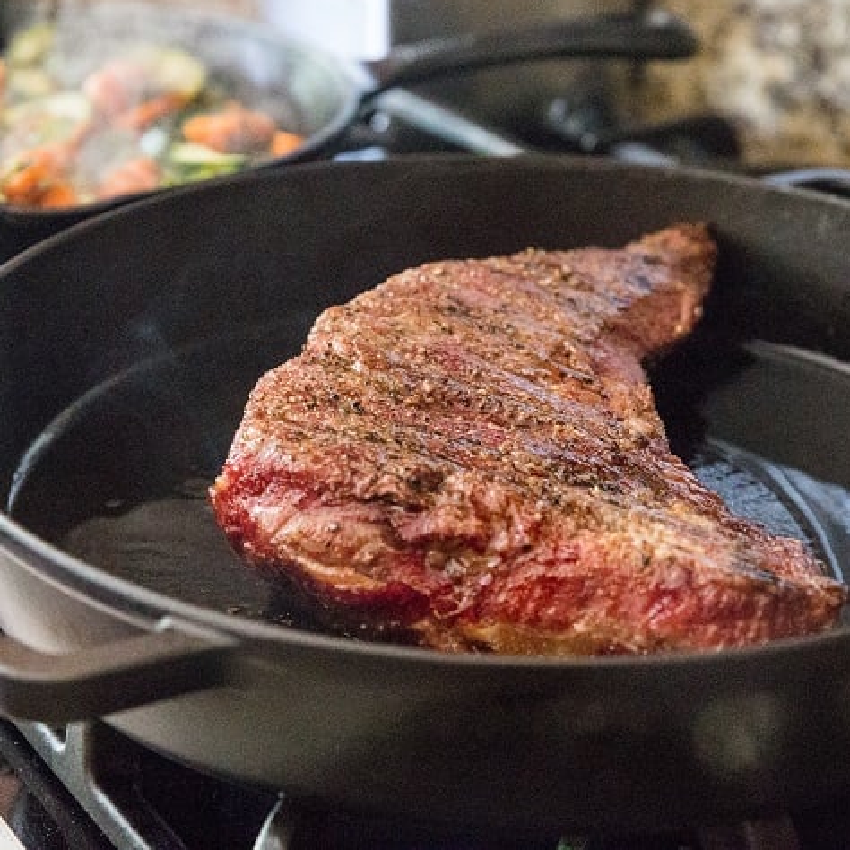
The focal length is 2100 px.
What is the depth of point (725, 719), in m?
0.515
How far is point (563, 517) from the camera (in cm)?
57.0
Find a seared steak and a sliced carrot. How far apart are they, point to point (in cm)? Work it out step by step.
Seared steak: at (506, 467), depth: about 58.6 cm
Sliced carrot: at (230, 130), depth: about 82.4 cm
Difference across the image: about 15.5 cm
Depth difference = 82.4 - 58.6 = 23.8 cm
Distance = sqrt(difference across the image^2 + depth difference^2) = sqrt(15.5^2 + 23.8^2) = 28.4 cm
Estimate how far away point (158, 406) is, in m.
0.691
